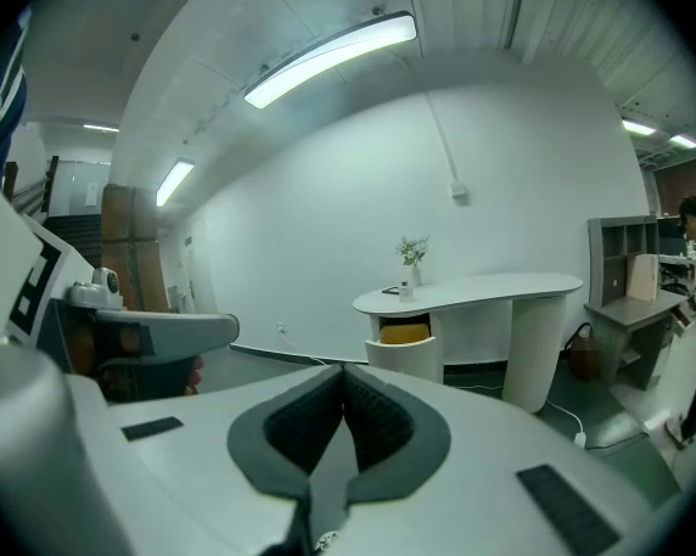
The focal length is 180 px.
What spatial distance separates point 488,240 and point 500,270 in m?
0.217

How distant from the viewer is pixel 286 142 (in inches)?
58.78

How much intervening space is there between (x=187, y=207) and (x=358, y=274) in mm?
3233

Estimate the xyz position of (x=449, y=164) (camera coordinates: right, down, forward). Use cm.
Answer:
(68.5, -76.0, 103.0)

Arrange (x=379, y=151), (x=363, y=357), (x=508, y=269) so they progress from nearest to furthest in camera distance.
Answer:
(x=508, y=269), (x=379, y=151), (x=363, y=357)

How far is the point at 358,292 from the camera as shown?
1.430m

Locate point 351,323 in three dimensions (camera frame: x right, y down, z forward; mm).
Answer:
(25, 373, 1495)

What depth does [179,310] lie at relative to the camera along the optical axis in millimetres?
2769

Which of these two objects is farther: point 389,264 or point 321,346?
point 321,346

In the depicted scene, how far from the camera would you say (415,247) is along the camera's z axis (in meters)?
1.029

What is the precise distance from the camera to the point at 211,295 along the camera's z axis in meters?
2.370

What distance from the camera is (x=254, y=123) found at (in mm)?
1521

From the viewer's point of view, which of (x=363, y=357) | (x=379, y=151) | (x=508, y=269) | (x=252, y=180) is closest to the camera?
(x=508, y=269)

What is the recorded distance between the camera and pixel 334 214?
1.413 m

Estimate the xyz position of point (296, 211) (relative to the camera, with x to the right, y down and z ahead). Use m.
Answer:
(-0.461, -0.599, 1.550)

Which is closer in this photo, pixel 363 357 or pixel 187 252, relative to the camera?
pixel 363 357

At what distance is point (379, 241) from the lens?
4.290 ft

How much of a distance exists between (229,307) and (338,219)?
1920 millimetres

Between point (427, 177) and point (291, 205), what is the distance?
1.153m

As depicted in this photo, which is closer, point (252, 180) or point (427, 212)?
point (427, 212)

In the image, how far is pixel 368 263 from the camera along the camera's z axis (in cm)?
136.5

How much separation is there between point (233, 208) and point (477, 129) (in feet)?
8.189

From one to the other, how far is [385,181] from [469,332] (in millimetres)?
1227
